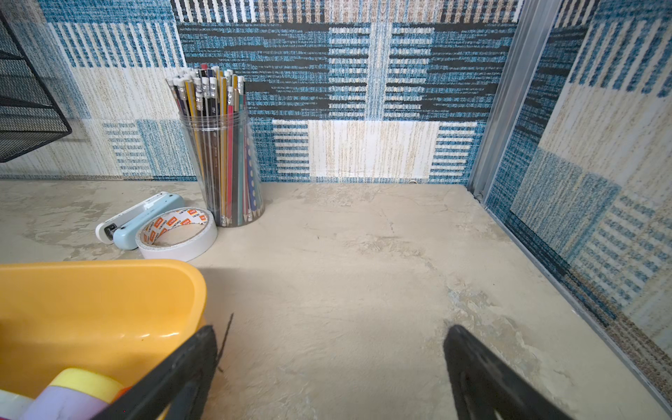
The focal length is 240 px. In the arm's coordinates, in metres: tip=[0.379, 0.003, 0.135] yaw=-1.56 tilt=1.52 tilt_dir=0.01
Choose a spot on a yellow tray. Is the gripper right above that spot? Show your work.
Yellow tray: pixel (103, 317)
Going straight down, the gripper lands: below the picture
Error right in the picture ≈ -0.208 m
Error up in the picture ≈ 0.081 m
Picture right, in the arm's axes = (cos(yaw), sin(yaw)) = (cos(-1.56), sin(-1.56)) = (0.011, -1.000)
Picture up, in the arm's axes = (-sin(yaw), cos(yaw)) = (1.000, 0.011)
Move = error right × picture right + error up × picture up = -0.208 × (0.011, -1.000) + 0.081 × (1.000, 0.011) = (0.079, 0.209) m
Goal = tip + move = (0.379, 0.003) + (0.079, 0.209) = (0.458, 0.212) m
Length of the move = √(0.079² + 0.209²) = 0.223 m
Lined up (within 0.02 m)? 0.223 ≥ 0.02, so no
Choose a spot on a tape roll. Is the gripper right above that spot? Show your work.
Tape roll: pixel (192, 247)
Going straight down, the gripper lands: below the picture
Error right in the picture ≈ -0.176 m
Error up in the picture ≈ 0.177 m
Picture right, in the arm's axes = (cos(yaw), sin(yaw)) = (cos(-1.56), sin(-1.56)) = (0.011, -1.000)
Picture up, in the arm's axes = (-sin(yaw), cos(yaw)) = (1.000, 0.011)
Move = error right × picture right + error up × picture up = -0.176 × (0.011, -1.000) + 0.177 × (1.000, 0.011) = (0.175, 0.178) m
Goal = tip + move = (0.379, 0.003) + (0.175, 0.178) = (0.554, 0.181) m
Length of the move = √(0.175² + 0.178²) = 0.250 m
Lined up (within 0.02 m)? 0.250 ≥ 0.02, so no
